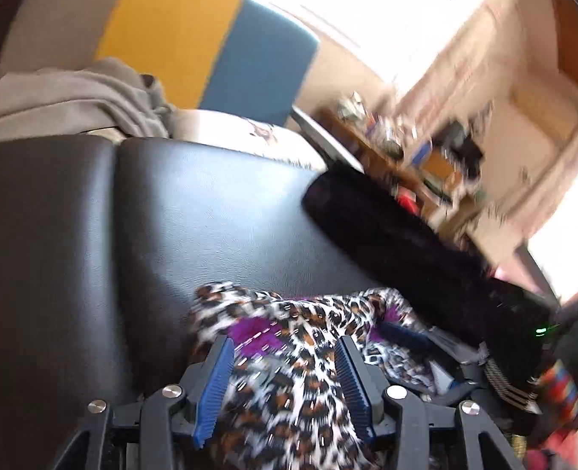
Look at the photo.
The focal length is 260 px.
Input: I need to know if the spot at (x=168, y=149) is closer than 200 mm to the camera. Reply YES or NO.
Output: NO.
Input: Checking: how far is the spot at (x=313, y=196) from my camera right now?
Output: 15.6 in.
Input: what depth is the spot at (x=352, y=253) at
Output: 14.0 in.
